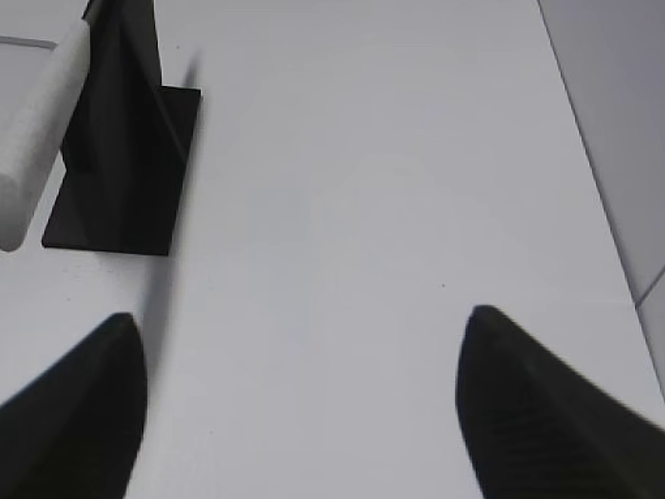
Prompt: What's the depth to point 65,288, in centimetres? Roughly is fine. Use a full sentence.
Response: The estimated depth of point 65,288 from the camera is 38cm.

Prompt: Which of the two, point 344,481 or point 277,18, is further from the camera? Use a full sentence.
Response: Given point 344,481 and point 277,18, the farther one from the lens is point 277,18.

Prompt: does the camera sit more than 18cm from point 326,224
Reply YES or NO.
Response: YES

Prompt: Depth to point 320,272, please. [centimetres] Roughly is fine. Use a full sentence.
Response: The estimated depth of point 320,272 from the camera is 41cm.

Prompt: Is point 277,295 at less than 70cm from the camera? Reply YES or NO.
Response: YES

